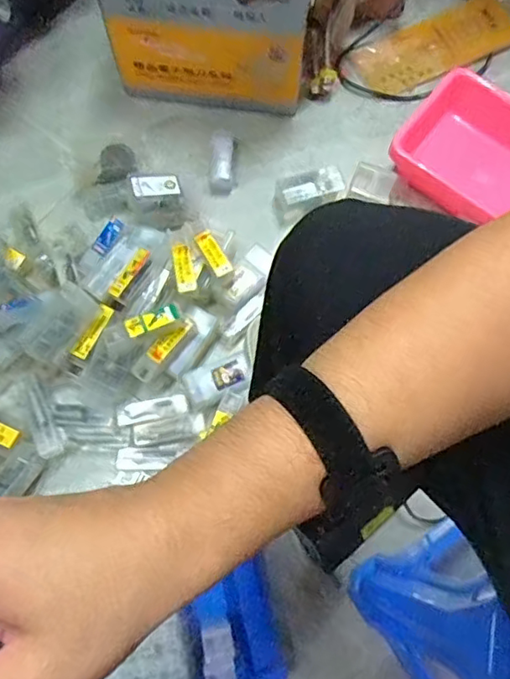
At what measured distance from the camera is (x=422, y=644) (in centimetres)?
60.2

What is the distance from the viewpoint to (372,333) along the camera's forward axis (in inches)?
9.78

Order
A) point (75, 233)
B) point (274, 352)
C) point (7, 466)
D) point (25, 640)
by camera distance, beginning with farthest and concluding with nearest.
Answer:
point (75, 233), point (7, 466), point (274, 352), point (25, 640)

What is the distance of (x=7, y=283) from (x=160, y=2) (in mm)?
434

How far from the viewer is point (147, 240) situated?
31.94 inches

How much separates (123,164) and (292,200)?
259 millimetres

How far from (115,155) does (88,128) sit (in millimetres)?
127

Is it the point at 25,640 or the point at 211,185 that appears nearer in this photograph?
the point at 25,640

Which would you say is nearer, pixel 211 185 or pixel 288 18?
pixel 288 18

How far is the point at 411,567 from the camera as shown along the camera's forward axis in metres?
0.660

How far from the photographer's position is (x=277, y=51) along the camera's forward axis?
32.66 inches

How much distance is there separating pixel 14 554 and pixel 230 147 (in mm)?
788

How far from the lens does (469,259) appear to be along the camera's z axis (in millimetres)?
250

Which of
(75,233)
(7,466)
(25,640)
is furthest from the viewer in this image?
(75,233)

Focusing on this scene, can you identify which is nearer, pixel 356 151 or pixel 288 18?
pixel 288 18

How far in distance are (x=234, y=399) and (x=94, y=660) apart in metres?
0.542

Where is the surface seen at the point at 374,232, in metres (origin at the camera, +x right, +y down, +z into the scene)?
(0.081, -0.073, 0.383)

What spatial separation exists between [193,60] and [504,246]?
2.404 feet

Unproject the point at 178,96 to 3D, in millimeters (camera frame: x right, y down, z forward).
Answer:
(-125, -396, 916)

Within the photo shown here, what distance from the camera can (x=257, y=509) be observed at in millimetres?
225

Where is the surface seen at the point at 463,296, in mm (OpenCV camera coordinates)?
(89, -18, 239)

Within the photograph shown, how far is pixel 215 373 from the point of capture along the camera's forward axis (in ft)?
2.545

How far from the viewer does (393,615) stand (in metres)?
0.657
